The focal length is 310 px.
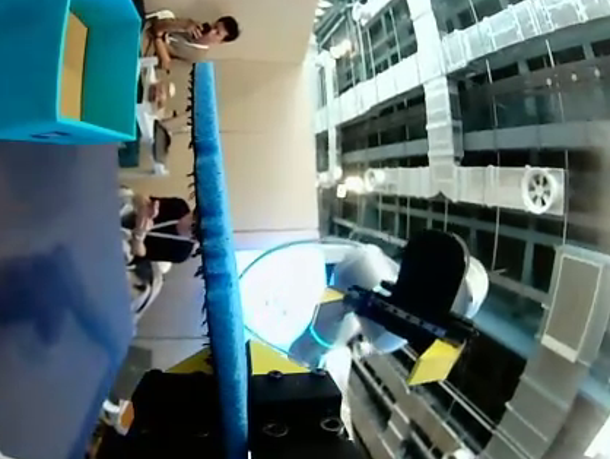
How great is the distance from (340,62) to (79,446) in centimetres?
682.0

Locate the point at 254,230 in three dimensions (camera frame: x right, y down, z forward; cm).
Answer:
(-38.5, 0.6, 235.0)

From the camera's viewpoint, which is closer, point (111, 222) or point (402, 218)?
point (111, 222)

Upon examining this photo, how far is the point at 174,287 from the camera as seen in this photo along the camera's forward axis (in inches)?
81.47

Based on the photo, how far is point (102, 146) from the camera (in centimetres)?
68.4

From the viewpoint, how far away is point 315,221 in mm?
2524

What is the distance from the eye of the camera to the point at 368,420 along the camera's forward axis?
5.552 m

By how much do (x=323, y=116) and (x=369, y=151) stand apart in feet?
4.371

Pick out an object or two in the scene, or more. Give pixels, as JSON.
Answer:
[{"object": "insole", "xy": [218, 288]}]

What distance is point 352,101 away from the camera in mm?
5638

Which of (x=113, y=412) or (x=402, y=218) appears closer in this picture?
(x=113, y=412)

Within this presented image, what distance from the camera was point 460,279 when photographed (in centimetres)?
26.2

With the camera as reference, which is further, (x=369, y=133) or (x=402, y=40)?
(x=369, y=133)

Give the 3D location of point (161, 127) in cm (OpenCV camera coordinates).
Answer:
(-87.2, -63.8, 169.3)

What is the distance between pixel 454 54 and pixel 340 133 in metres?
3.451

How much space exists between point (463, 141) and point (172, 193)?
12.990ft

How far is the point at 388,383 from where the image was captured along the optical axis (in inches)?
218.12

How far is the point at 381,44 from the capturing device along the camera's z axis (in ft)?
15.979
